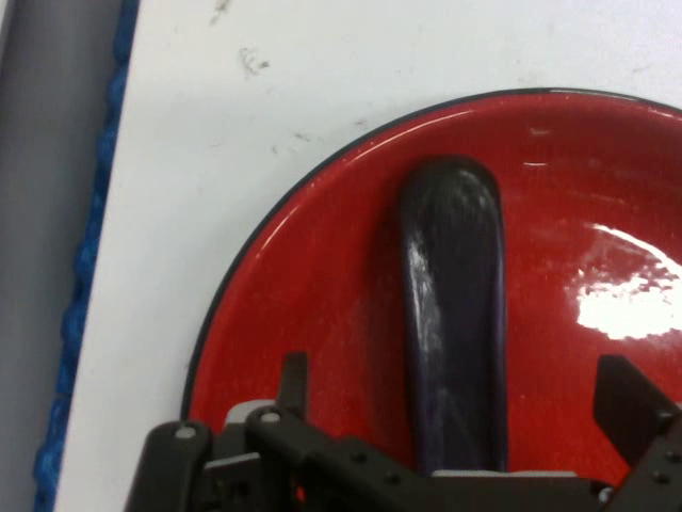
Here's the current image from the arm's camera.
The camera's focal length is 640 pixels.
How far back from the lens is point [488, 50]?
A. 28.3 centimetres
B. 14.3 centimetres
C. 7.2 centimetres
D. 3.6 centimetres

A.

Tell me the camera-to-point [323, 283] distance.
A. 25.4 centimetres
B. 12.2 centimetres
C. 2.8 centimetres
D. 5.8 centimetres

A.

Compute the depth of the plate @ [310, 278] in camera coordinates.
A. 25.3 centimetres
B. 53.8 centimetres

A.

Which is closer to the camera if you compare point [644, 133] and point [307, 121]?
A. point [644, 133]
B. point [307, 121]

A.

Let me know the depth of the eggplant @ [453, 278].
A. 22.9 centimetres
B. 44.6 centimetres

A.

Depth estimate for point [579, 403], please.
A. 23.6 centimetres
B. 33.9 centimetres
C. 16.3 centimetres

A.

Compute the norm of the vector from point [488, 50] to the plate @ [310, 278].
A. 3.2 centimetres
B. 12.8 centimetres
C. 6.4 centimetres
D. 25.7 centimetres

B.

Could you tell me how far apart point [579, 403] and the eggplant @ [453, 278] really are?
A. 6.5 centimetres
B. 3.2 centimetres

A.

